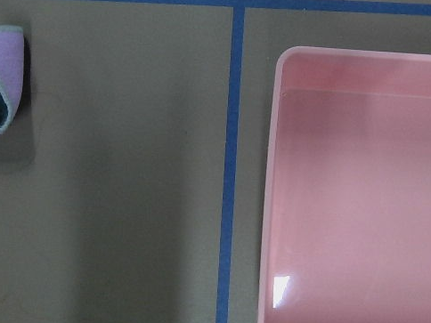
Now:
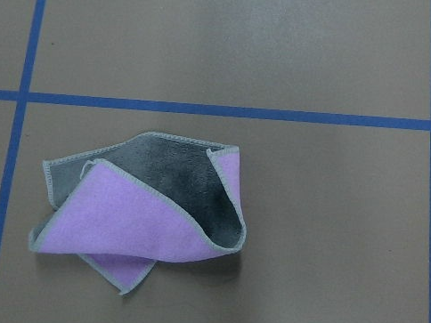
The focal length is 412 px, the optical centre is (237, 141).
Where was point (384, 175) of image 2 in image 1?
[183, 56]
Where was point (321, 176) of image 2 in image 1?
[118, 58]
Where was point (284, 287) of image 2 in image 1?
[79, 172]
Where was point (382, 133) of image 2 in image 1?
[183, 11]
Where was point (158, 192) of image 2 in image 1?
out of view
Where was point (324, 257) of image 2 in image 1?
[120, 141]
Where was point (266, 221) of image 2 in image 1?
[61, 106]
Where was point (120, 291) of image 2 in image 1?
out of view
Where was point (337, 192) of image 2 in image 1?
[134, 75]
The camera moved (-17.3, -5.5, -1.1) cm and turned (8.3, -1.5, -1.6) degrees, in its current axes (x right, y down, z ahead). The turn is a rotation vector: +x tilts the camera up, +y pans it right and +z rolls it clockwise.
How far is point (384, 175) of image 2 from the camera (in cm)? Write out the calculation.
Same point in image 1: (183, 56)
Lens distortion: small
Corrected for the turn = (183, 56) rotated by (-8.3, 1.5, 1.6) degrees = (196, 116)
Parallax in x = 196 − 384 = -188 px
Pixels from centre = 196 − 237 = -41 px
Depth = (focal length × move right − pixels from centre × move ahead) / parallax = (412 × (-17.3) − (-41) × (-1.1)) / (-188) = (-7127.6 − 45.1) / (-188) = -7172.7 / (-188) = 38.2 cm
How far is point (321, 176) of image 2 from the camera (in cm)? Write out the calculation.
Same point in image 1: (118, 58)
Lens distortion: small
Corrected for the turn = (118, 58) rotated by (-8.3, 1.5, 1.6) degrees = (133, 116)
Parallax in x = 133 − 321 = -188 px
Pixels from centre = 133 − 237 = -104 px
Depth = (focal length × move right − pixels from centre × move ahead) / parallax = (412 × (-17.3) − (-104) × (-1.1)) / (-188) = (-7127.6 − 114.4) / (-188) = -7242 / (-188) = 38.5 cm
